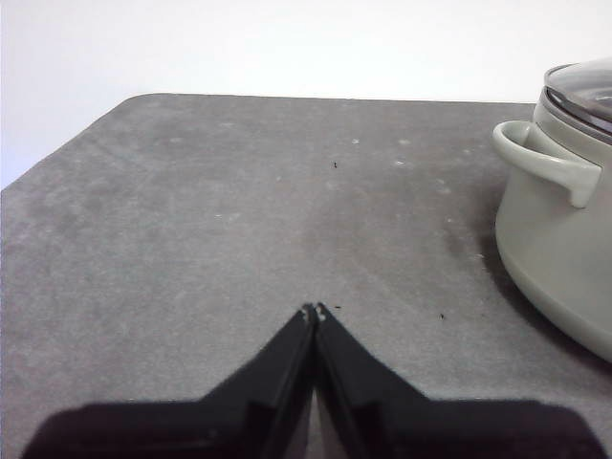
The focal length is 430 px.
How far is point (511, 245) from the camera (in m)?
0.305
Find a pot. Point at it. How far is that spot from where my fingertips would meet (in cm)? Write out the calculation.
Where the fingertips would meet: at (312, 317), depth ≈ 13.3 cm
Pot: at (553, 222), depth ≈ 25.9 cm
Ahead = object depth - fingertip depth = 25.9 - 13.3 = 12.6 cm
Right of the fingertips ≈ 14.2 cm
Down from the fingertips ≈ -3.1 cm
Straight-line distance = √(ahead² + right² + down²) = √(12.6² + 14.2² + (-3.1)²) = 19.2 cm
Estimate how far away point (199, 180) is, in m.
0.468
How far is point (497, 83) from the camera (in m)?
0.720
